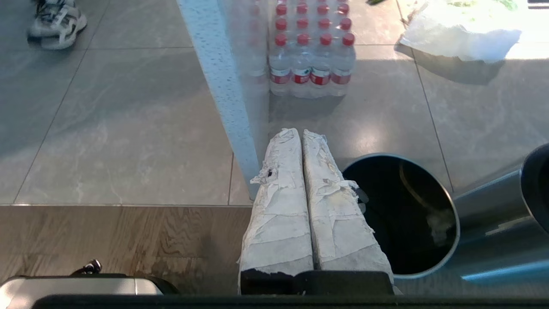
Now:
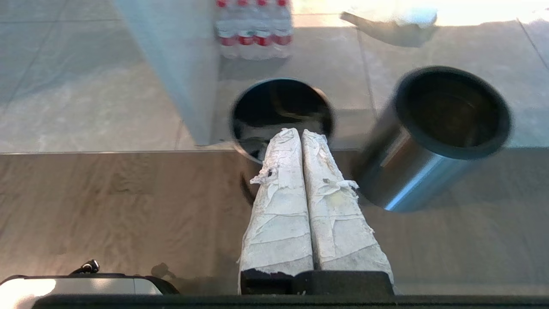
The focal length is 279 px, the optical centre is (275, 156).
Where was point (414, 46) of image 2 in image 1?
[480, 84]
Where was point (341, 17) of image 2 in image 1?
[396, 48]
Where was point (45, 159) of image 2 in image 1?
[84, 213]
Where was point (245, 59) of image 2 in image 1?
[296, 96]
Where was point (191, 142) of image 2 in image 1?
[245, 196]
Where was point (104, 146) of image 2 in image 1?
[148, 197]
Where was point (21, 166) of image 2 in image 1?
[58, 221]
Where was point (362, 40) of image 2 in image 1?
[422, 76]
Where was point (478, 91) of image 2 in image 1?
out of view
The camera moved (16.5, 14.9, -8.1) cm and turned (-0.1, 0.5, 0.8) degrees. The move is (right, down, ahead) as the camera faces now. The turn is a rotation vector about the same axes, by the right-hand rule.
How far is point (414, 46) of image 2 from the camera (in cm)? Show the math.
Same point in image 1: (480, 84)
Lens distortion: small
Corrected for the turn = (480, 84) rotated by (0.1, -0.5, -0.8) degrees = (475, 81)
Parallax in x = 475 − 414 = 61 px
Pixels from centre = 475 − 275 = 200 px
Depth = (focal length × move right − pixels from centre × move ahead) / parallax = (279 × 16.5 − 200 × (-8.1)) / 61 = (4603.5 − (-1620)) / 61 = 6223.5 / 61 = 102.0 cm
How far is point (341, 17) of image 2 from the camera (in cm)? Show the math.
Same point in image 1: (396, 48)
Lens distortion: small
Corrected for the turn = (396, 48) rotated by (0.1, -0.5, -0.8) degrees = (392, 46)
Parallax in x = 392 − 341 = 51 px
Pixels from centre = 392 − 275 = 117 px
Depth = (focal length × move right − pixels from centre × move ahead) / parallax = (279 × 16.5 − 117 × (-8.1)) / 51 = (4603.5 − (-947.7)) / 51 = 5551.2 / 51 = 108.8 cm
